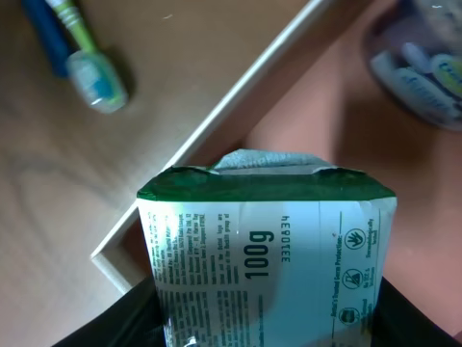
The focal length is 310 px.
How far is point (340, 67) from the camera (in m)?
0.188
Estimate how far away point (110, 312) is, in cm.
6.1
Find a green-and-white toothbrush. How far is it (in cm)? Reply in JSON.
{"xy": [95, 78], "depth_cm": 19.0}
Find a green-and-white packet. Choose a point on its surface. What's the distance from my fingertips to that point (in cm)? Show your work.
Where the fingertips would meet: pixel (263, 286), depth: about 9.5 cm
Green-and-white packet: pixel (269, 223), depth: about 6.4 cm
Forward = object depth - fingertip depth = 6.4 - 9.5 = -3.1 cm
Right of the fingertips: about 0.1 cm
Down from the fingertips: about -2.4 cm
Total distance = sqrt(forward^2 + right^2 + down^2) = sqrt((-3.1)^2 + 0.1^2 + (-2.4)^2) = 3.9 cm
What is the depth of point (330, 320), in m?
0.071
